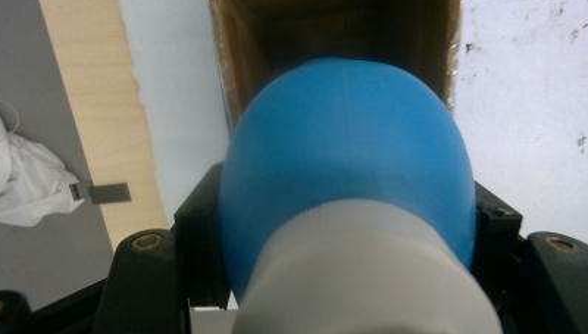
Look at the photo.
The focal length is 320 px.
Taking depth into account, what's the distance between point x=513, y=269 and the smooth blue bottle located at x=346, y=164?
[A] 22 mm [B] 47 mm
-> B
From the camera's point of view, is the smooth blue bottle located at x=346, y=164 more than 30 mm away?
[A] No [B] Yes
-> B
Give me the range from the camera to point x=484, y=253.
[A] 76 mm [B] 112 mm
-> A
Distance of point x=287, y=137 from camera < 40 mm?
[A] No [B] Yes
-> A
